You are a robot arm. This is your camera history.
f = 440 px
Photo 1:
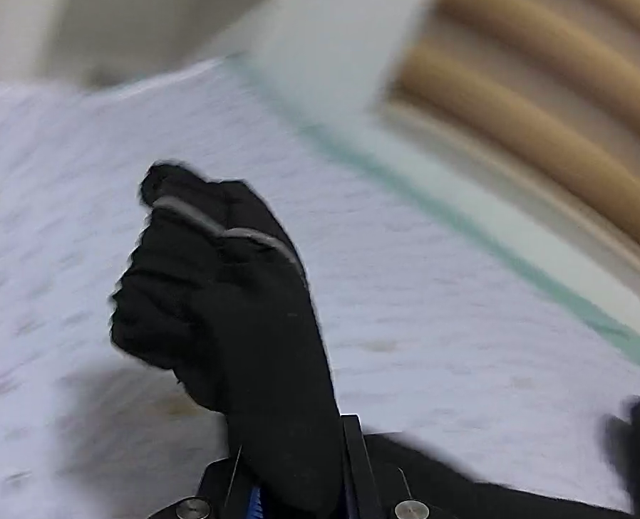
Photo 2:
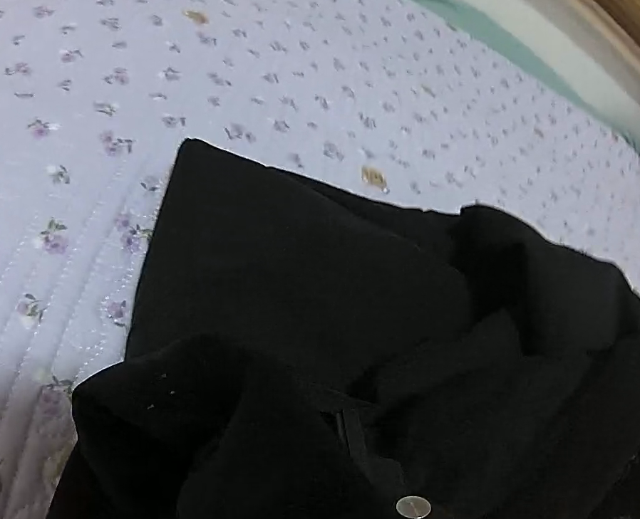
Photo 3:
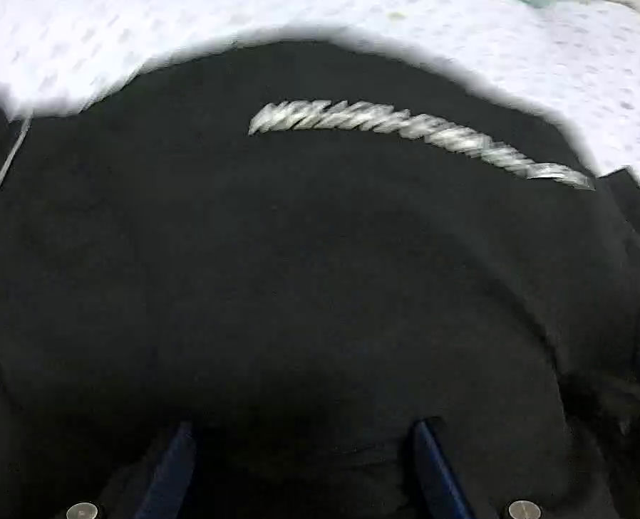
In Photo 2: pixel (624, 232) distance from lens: 19in
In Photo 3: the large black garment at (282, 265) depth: 5in
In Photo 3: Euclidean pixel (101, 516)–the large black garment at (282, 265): 3in
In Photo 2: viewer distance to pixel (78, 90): 8in
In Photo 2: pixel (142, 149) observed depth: 8in
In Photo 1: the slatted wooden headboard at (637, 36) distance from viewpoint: 25in
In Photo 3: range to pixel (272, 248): 5in
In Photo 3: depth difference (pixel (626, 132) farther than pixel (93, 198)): 13in
